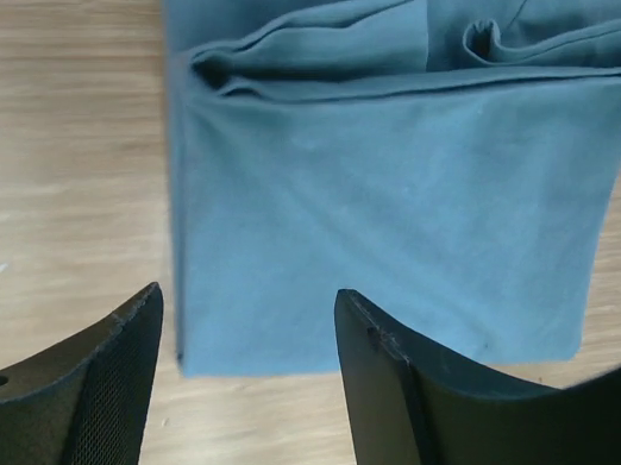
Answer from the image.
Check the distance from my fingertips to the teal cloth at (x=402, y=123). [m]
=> 0.126
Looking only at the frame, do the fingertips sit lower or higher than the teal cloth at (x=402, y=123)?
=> lower
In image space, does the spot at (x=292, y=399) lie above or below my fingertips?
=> below
